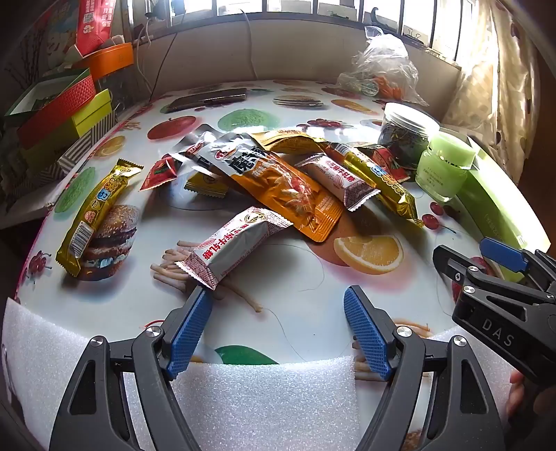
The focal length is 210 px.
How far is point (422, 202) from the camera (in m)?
0.173
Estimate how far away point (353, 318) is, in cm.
10.0
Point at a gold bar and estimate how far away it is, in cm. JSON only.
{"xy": [93, 211], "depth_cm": 14.0}
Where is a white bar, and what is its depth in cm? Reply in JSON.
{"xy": [232, 250], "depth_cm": 12.3}
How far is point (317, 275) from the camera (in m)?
0.130
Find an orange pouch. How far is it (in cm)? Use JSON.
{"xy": [292, 194], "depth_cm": 15.7}
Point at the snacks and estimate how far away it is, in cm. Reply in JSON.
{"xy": [278, 180], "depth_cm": 15.9}
